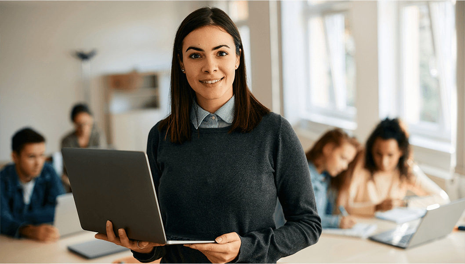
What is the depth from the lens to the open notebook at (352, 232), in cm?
217.2
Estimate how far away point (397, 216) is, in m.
2.418
